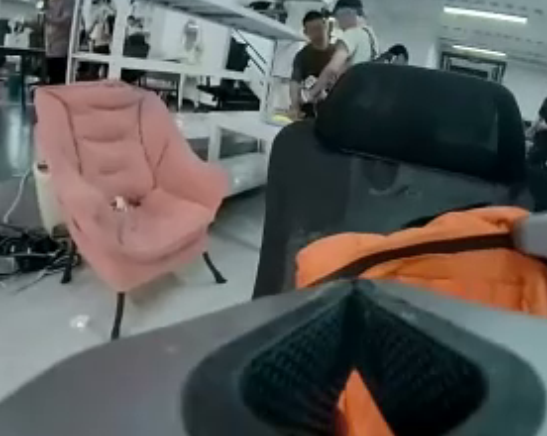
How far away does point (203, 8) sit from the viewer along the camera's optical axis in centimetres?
170.1

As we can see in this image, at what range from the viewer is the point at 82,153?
120.3cm

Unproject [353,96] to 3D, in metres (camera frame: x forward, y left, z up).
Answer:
(0.445, -0.127, 0.196)

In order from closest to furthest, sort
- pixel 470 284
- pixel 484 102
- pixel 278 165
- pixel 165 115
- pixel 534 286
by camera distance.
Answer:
pixel 534 286 → pixel 470 284 → pixel 484 102 → pixel 278 165 → pixel 165 115

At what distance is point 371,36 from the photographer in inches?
58.11

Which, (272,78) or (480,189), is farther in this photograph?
(272,78)

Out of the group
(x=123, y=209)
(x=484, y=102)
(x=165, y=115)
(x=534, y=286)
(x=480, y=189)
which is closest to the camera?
(x=534, y=286)

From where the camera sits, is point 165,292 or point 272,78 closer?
point 165,292

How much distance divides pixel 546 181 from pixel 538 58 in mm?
5278

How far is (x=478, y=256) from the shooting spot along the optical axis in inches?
6.99

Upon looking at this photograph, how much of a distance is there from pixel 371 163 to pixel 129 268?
3.075 ft

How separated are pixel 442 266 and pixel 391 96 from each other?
349mm

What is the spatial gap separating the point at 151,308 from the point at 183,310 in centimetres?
14.2

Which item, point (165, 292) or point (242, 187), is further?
point (242, 187)

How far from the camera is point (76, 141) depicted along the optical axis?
1.179m

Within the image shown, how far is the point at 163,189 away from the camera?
1422mm

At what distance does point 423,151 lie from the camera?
0.446m

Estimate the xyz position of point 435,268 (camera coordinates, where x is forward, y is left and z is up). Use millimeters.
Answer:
(190, -107, -39)

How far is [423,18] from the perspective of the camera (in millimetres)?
3662

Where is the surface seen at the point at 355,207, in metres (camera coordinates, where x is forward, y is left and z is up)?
(0.515, -0.142, 0.016)

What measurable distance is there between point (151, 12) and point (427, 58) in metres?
5.084

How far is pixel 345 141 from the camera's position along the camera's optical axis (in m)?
0.489

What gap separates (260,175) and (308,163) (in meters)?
2.159
